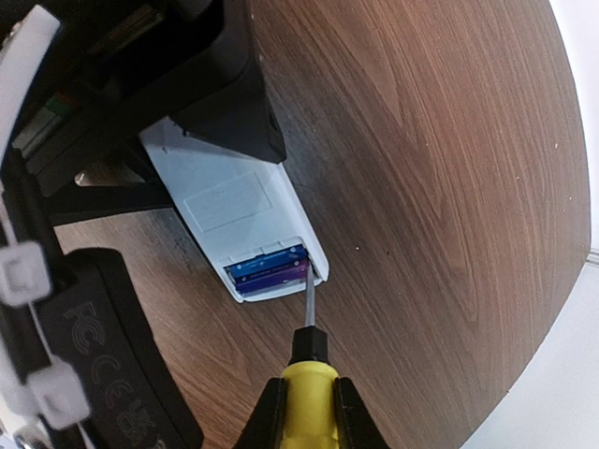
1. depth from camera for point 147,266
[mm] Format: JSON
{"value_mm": 152}
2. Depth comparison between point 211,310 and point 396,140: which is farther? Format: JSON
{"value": "point 396,140"}
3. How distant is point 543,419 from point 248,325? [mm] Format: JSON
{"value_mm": 539}
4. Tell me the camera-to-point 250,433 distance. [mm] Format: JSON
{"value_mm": 62}
